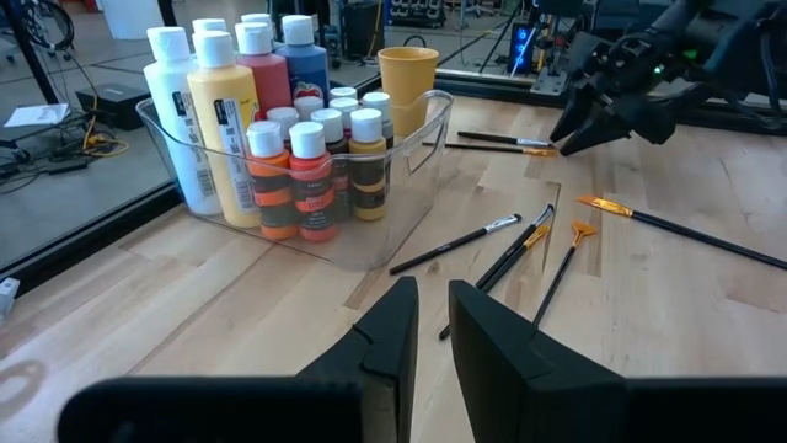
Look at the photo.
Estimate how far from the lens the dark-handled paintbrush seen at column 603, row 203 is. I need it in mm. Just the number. 419
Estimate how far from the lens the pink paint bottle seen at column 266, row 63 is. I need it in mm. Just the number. 341
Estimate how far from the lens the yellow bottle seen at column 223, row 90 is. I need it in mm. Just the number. 306
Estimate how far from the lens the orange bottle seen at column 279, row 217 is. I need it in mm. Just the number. 346
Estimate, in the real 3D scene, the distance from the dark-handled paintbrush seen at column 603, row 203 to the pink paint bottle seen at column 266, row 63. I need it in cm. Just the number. 35.9
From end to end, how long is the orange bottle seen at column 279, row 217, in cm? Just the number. 10.2
